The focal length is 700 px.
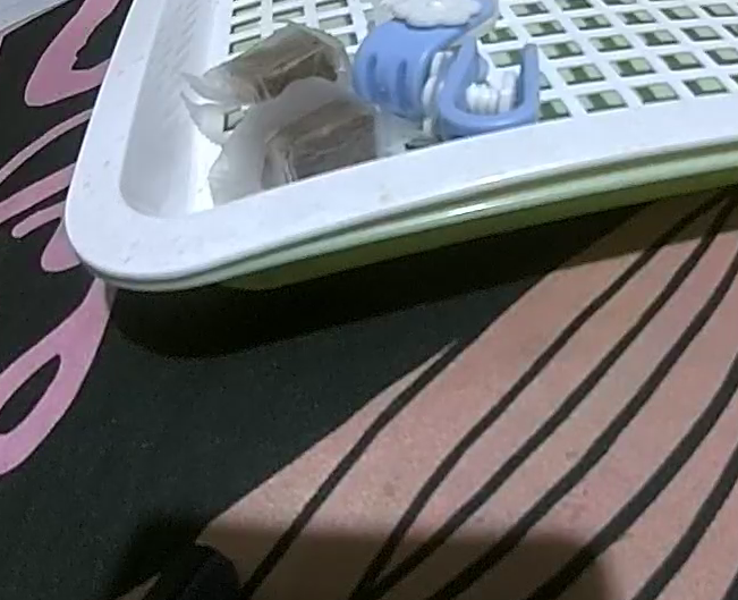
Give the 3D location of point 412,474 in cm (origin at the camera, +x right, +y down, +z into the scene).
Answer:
(0.7, 3.2, 12.6)

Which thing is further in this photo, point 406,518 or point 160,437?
point 160,437

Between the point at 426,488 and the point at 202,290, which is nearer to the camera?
the point at 426,488

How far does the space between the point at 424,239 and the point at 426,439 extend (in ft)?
0.142

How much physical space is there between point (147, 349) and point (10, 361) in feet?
0.143

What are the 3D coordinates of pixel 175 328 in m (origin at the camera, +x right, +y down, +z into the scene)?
(-0.046, 0.006, 0.162)

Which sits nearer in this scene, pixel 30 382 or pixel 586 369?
pixel 586 369

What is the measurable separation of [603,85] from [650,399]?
9.4cm

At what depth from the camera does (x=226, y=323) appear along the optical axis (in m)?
0.160

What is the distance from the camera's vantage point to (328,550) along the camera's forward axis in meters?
0.119

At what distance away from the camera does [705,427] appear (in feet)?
0.393

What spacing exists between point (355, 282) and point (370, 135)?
33 mm

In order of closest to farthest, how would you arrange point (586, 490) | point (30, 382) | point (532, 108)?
point (586, 490) → point (532, 108) → point (30, 382)

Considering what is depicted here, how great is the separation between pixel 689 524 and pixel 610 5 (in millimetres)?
175

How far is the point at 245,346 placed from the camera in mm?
154

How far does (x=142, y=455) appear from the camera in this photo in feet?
0.461

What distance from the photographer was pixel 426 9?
166 mm

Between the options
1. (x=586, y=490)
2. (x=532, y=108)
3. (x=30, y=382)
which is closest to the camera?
(x=586, y=490)

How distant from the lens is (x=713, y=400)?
0.123m

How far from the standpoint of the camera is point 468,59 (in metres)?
0.156

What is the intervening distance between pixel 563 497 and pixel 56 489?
0.352 ft

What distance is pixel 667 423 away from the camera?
0.122m

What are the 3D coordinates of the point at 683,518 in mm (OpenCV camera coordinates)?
(54, 39, 109)
